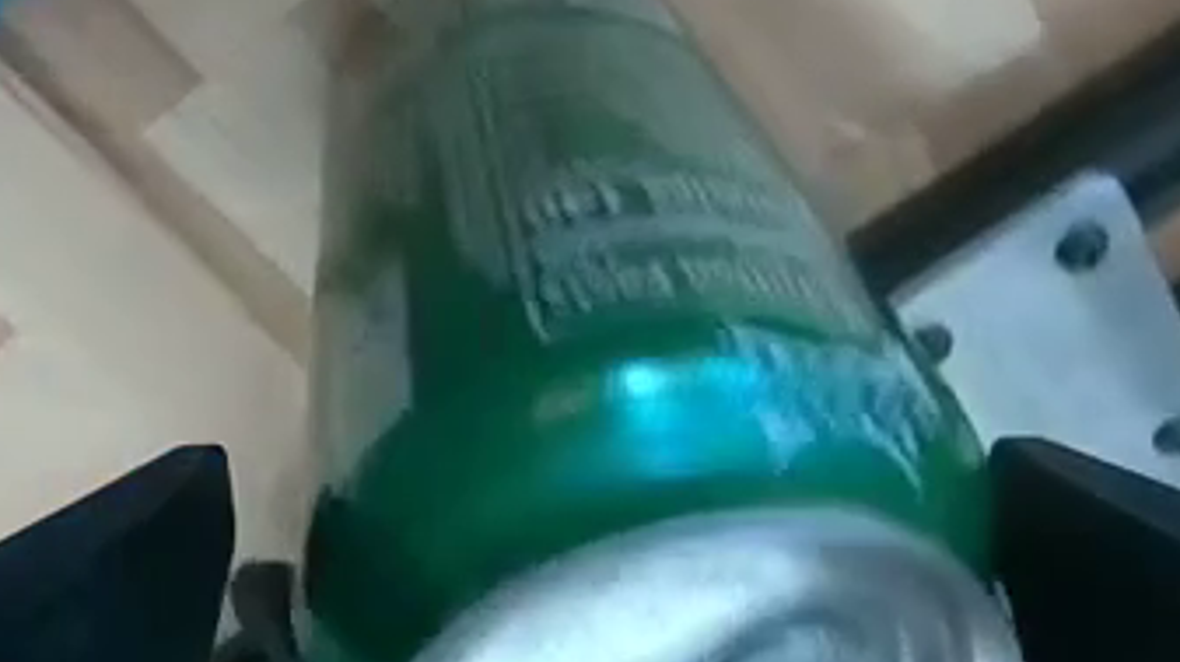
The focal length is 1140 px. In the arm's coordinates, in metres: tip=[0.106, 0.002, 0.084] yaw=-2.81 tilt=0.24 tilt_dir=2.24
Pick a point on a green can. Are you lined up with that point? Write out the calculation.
Green can: at (621, 387)
Where the gripper would land: (636, 500)
Offset right in the picture ≈ -0.004 m
Offset up in the picture ≈ 0.022 m
Picture right, in the arm's axes = (cos(yaw), sin(yaw)) = (cos(-2.81), sin(-2.81)) = (-0.946, -0.326)
Picture up, in the arm's axes = (-sin(yaw), cos(yaw)) = (0.326, -0.946)
Move = offset right × picture right + offset up × picture up = -0.004 × (-0.946, -0.326) + 0.022 × (0.326, -0.946) = (0.011, -0.020) m
Goal = tip + move = (0.106, 0.002) + (0.011, -0.020) = (0.117, -0.018) m
Distance to move = √(0.011² + (-0.020)²) = 0.023 m
Lined up (within 0.02 m)? 0.023 ≥ 0.02, so no
